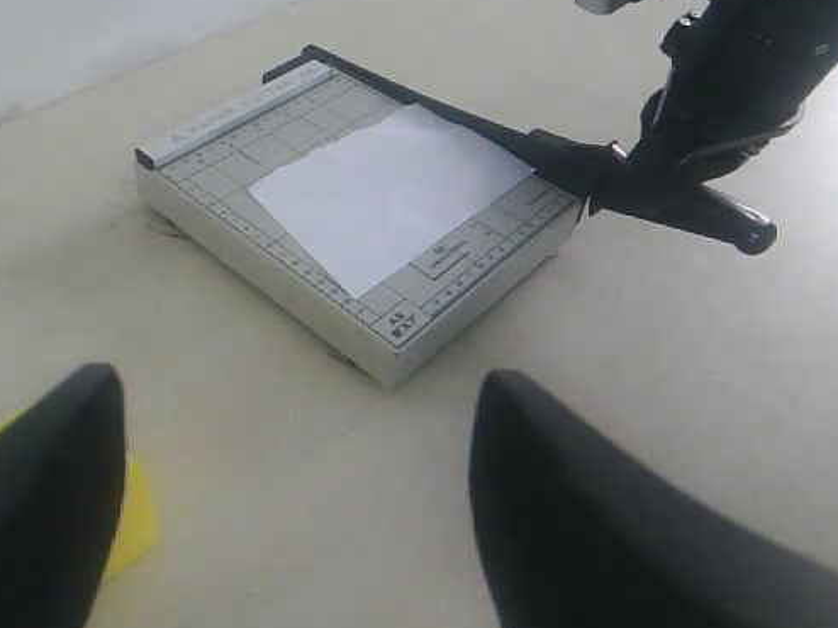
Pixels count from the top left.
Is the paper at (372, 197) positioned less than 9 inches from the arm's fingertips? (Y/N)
N
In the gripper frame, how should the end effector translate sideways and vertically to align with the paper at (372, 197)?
right 1.9 inches, down 3.3 inches
